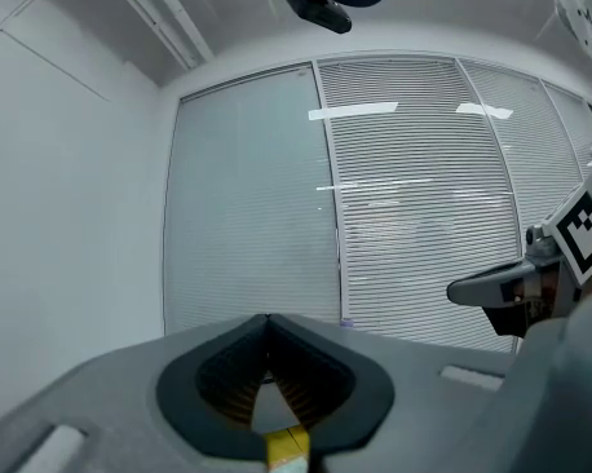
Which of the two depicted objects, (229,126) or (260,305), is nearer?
(260,305)

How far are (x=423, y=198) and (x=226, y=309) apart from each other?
4.042 feet

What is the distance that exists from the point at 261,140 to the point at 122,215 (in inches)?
41.89

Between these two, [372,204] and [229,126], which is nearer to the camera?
[372,204]

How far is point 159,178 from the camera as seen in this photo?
115.3cm

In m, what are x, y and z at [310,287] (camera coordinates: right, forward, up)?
(0.078, 0.989, -0.260)

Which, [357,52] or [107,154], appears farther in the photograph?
[357,52]

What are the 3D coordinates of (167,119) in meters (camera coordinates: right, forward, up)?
(-1.036, 1.219, 0.965)

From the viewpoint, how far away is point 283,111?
1109mm

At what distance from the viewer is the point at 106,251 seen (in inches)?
33.97

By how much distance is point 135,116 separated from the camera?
3.461ft

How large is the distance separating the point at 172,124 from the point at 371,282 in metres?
1.759

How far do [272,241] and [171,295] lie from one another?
76.4cm

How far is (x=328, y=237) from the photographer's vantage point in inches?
39.51

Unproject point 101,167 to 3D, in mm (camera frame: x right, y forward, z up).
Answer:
(-1229, 829, 431)

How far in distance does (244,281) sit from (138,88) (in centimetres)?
181.9

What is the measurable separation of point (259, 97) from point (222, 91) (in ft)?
1.131

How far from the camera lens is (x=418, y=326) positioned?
89.8cm

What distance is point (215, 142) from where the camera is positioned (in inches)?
45.27

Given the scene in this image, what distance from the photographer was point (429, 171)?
96.3 centimetres

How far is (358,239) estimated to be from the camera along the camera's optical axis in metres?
0.981
